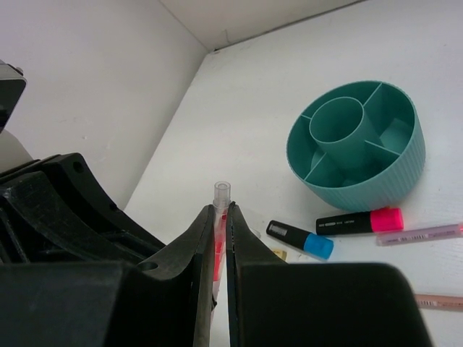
**For alignment with the teal organizer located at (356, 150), what lateral step should the arm take?**
right: 14.0 centimetres

**Where's the blue cap relative to the claw, left or right?**
right

**Suppose you drive the end effector forward by 9.5 centimetres. Would you still come up short of the teal organizer?**
yes

**Would the blue cap remain out ahead of the end effector after it moves 5.7 centimetres forward?**
yes

